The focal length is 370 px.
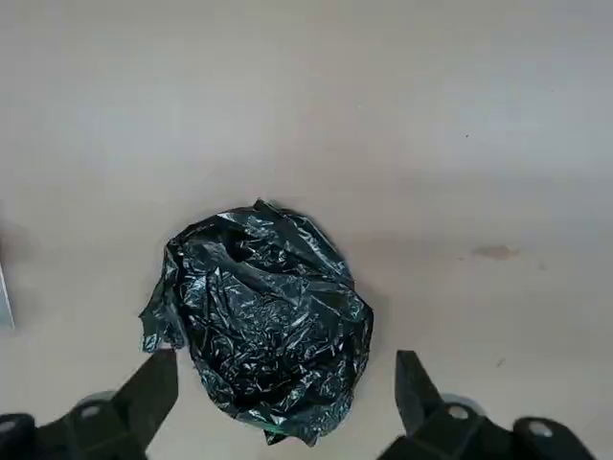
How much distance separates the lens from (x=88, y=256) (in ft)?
1.95

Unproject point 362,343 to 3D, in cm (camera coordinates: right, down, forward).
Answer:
(8.5, 16.9, 57.9)

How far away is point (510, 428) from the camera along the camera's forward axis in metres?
0.64

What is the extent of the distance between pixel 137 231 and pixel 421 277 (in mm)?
466

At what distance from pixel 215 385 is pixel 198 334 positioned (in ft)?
0.29

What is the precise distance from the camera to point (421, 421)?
10.7 cm

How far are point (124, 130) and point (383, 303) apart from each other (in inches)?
19.29

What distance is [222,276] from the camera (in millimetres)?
602

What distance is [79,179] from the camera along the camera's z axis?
57.0 centimetres

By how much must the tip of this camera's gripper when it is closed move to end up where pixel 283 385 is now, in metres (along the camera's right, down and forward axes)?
(-0.032, 0.197, 0.454)

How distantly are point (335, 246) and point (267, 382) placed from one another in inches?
10.20

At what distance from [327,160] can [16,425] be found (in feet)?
1.69

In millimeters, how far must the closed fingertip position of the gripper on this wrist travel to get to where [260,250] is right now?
365

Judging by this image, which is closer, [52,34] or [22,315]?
[52,34]

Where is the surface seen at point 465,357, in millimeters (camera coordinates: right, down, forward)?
(275, 214, 646)

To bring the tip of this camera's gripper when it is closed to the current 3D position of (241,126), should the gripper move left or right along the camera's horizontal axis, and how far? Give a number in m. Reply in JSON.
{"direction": "left", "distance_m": 0.091}

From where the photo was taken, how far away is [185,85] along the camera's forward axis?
54.4cm

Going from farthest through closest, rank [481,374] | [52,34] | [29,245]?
[481,374] > [29,245] > [52,34]

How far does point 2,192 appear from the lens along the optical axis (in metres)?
0.57

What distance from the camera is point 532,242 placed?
0.60m

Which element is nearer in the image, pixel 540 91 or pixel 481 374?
pixel 540 91

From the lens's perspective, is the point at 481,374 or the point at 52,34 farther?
the point at 481,374

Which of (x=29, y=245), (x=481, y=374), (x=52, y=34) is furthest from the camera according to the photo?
(x=481, y=374)

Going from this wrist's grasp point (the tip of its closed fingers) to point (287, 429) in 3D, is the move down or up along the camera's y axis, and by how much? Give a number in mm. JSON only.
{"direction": "down", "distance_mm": 250}

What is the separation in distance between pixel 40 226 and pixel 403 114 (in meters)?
0.59

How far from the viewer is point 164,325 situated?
61.0 centimetres

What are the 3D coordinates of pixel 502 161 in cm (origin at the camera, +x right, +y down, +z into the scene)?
(30.2, -11.5, 57.6)
